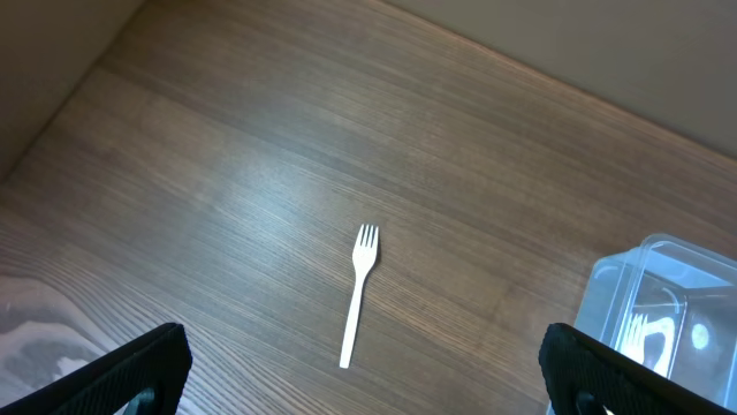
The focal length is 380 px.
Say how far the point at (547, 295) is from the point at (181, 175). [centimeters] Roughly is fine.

48 cm

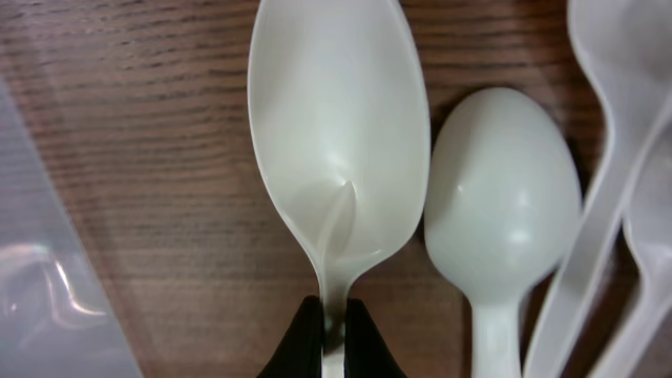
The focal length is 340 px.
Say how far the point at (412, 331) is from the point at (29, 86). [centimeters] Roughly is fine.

12 cm

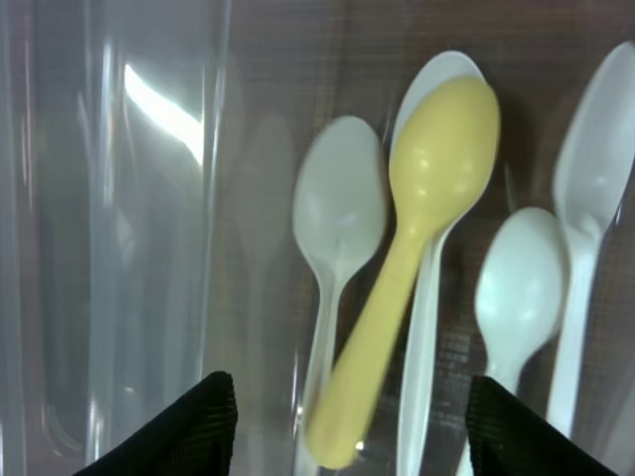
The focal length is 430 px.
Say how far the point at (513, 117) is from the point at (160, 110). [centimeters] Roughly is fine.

16 cm

